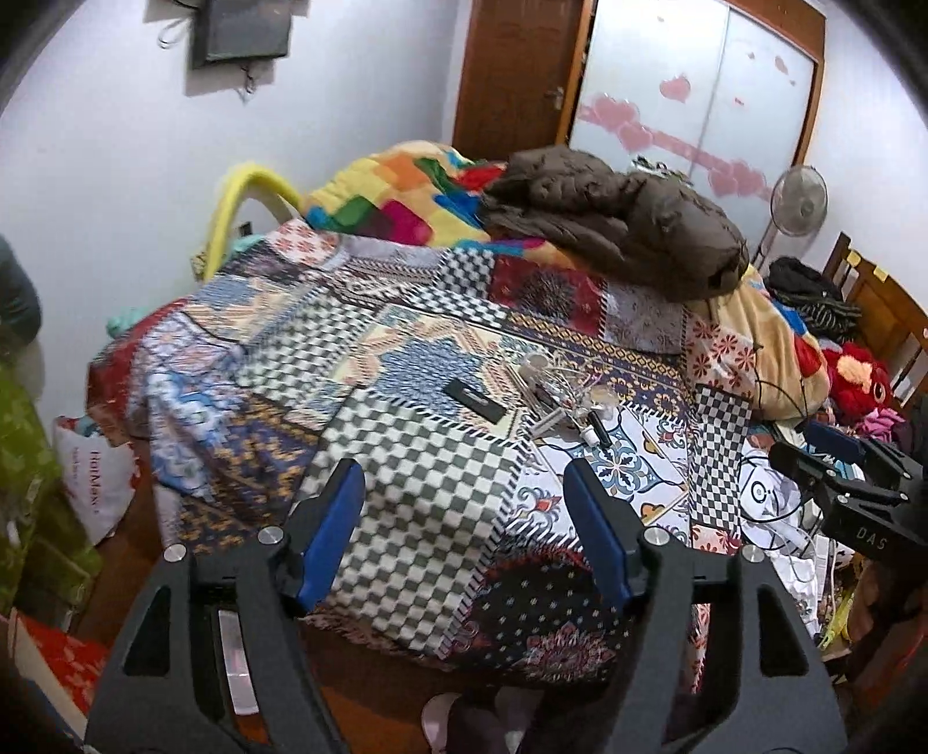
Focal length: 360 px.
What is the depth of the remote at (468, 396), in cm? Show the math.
Physical size ≈ 7.3 cm
Edges: (448, 384), (502, 417)
Size in pixels = √((502 - 448)² + (417 - 384)²) = 63 px
Depth = focal length · physical size / size in pixels = 360 · 7.3 / 63 = 41.7 cm
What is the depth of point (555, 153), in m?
0.721
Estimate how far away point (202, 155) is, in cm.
78.5
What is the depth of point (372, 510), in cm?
32.1
